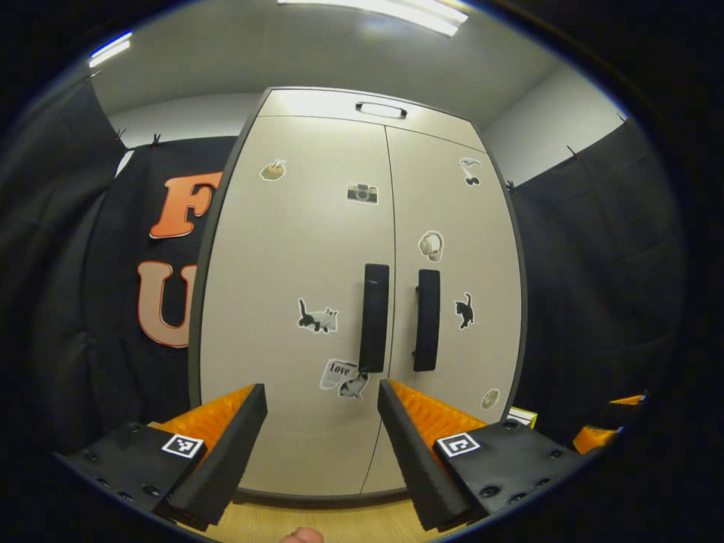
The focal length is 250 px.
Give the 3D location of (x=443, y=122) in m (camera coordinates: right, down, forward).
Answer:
(0.210, -0.392, 0.443)

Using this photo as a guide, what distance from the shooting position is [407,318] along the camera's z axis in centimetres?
30.9

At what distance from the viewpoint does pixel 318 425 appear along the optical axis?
260 mm

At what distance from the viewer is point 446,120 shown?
449 millimetres

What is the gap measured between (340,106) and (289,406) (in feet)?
2.023

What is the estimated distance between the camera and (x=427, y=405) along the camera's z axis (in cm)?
10.9

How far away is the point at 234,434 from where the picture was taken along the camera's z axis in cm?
7.2

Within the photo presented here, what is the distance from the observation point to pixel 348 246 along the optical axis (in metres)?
0.313

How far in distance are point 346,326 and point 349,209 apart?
18.0cm

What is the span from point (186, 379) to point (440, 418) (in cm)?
85.6

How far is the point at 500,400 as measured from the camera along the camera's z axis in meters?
0.324

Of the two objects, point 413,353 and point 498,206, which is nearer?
point 413,353

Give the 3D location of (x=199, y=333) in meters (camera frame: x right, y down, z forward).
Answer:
(-0.202, 0.091, 0.245)

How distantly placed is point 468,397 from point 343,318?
259 millimetres

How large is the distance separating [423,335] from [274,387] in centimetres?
19.8

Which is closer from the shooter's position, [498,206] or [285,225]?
[285,225]

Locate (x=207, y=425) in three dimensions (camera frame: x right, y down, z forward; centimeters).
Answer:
(-6.7, 8.2, 7.1)

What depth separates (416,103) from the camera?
1.487 ft

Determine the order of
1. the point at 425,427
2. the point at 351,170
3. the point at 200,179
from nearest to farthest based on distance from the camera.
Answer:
the point at 425,427
the point at 351,170
the point at 200,179

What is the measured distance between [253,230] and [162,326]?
0.643 m

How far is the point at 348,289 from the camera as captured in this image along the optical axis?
30.0cm

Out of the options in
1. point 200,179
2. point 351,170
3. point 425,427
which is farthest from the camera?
point 200,179

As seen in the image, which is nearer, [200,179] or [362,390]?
[362,390]
